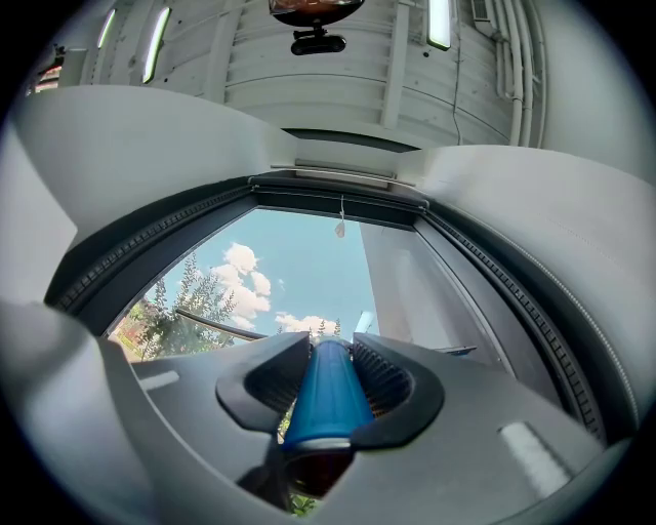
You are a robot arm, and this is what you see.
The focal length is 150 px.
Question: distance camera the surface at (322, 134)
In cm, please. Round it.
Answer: 107 centimetres.

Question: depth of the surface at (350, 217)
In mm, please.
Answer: 577 millimetres.

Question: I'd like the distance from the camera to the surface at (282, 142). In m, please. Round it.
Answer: 0.73 metres.

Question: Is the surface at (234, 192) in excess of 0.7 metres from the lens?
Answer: Nope.

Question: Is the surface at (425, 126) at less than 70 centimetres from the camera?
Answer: Nope.

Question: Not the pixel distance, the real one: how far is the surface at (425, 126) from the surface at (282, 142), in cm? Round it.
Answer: 131 centimetres.

